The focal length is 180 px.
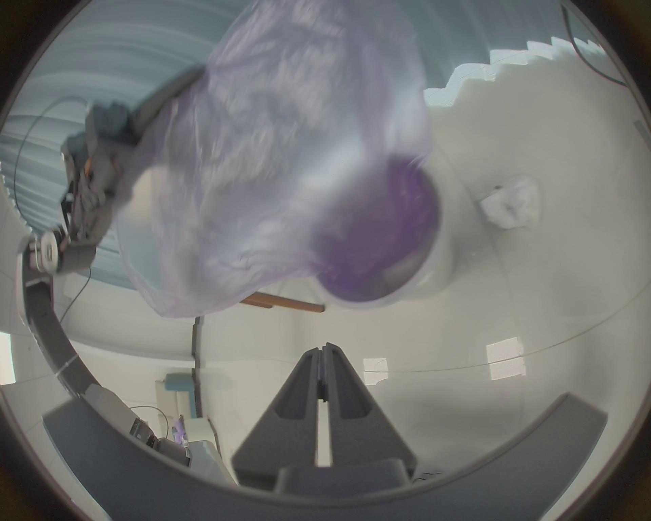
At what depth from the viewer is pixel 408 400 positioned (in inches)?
12.03

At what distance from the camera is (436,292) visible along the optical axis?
1.087ft

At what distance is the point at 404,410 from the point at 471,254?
369 mm

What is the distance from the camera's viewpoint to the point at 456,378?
251mm

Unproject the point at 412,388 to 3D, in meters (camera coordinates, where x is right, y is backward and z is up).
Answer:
(0.193, -0.309, -0.279)

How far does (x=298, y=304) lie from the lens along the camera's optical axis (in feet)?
1.769

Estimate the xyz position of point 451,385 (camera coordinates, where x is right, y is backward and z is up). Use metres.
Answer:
(0.250, -0.254, -0.245)

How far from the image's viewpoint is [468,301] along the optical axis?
0.904 feet

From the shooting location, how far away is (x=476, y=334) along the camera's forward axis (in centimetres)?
24.9

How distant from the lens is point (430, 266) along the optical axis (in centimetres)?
16.5

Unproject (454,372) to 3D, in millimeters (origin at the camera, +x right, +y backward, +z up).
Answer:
(254, -258, -216)

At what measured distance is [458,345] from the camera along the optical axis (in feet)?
0.885

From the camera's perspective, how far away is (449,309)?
0.989ft
